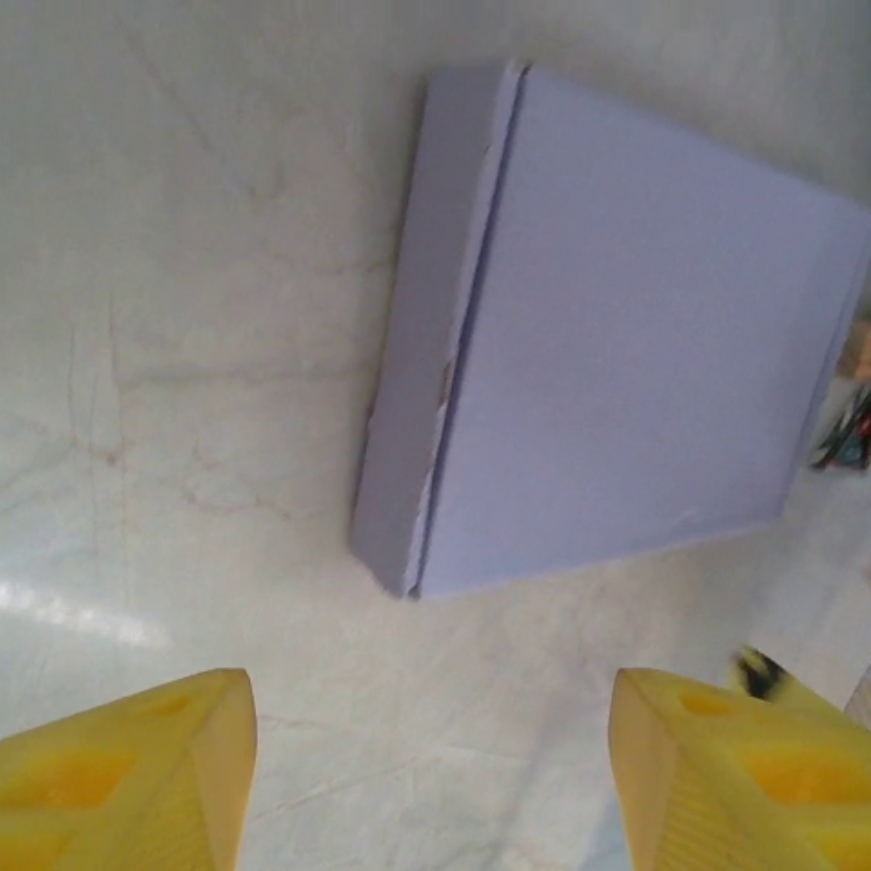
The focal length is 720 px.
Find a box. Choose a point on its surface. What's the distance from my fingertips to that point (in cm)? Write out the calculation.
Where the fingertips would meet: at (433, 707), depth ≈ 9.3 cm
Box: at (637, 345), depth ≈ 20.7 cm
Forward = object depth - fingertip depth = 20.7 - 9.3 = 11.4 cm
Right of the fingertips ≈ 6.1 cm
Down from the fingertips ≈ -6.2 cm
Total distance = sqrt(forward^2 + right^2 + down^2) = sqrt(11.4^2 + 6.1^2 + (-6.2)^2) = 14.3 cm
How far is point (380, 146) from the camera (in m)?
0.174
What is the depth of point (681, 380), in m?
0.227
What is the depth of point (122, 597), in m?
0.173
